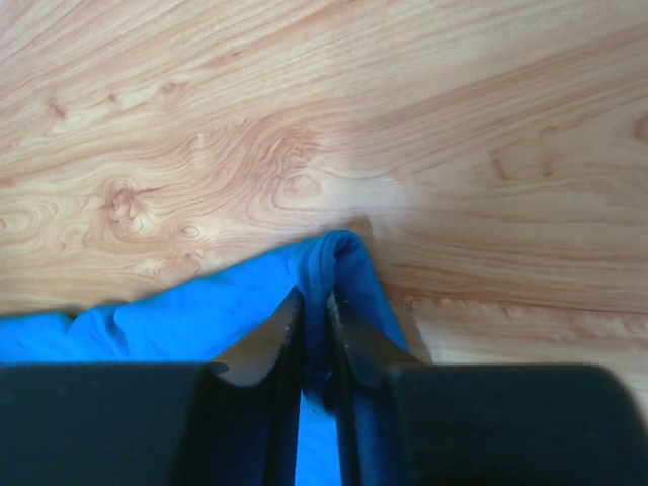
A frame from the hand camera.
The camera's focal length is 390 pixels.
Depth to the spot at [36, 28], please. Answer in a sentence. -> The camera is 214 mm from the spot at [36, 28].
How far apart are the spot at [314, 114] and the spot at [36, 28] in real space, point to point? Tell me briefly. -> ~186 mm
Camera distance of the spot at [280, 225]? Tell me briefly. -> 162 mm from the camera.
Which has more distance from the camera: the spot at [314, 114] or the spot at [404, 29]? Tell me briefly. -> the spot at [314, 114]
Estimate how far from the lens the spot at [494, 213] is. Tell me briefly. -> 118 mm.
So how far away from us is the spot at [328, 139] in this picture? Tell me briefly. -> Somewhere near 140 mm.
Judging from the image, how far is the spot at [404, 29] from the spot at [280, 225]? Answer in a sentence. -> The distance is about 84 mm.
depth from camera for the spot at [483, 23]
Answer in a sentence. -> It's 106 mm away.
